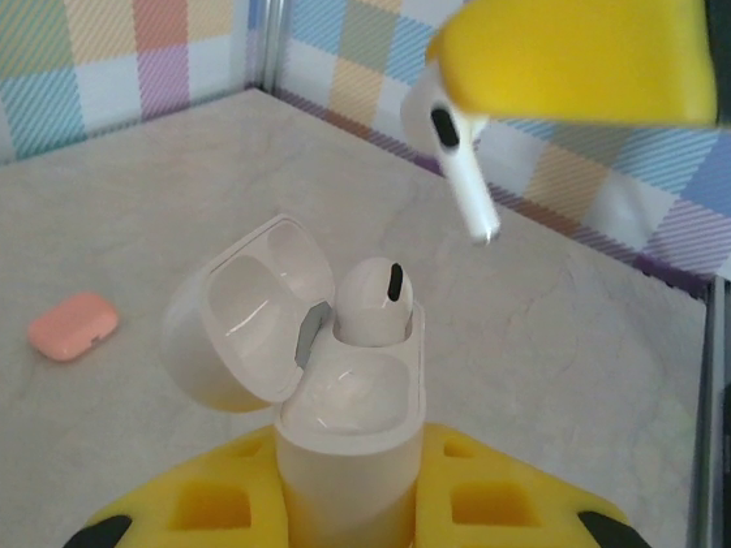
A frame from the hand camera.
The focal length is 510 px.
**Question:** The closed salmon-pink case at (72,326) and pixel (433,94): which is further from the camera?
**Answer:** Probably the closed salmon-pink case at (72,326).

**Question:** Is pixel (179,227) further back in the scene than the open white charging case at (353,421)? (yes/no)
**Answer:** Yes.

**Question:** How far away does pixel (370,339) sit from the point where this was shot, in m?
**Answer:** Approximately 0.084 m.

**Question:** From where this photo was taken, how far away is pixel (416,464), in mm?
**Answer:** Pixel (416,464) sits about 68 mm away.

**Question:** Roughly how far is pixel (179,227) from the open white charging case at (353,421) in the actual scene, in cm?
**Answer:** My estimate is 49.0 cm.

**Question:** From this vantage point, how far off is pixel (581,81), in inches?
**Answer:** Its depth is about 3.0 in.

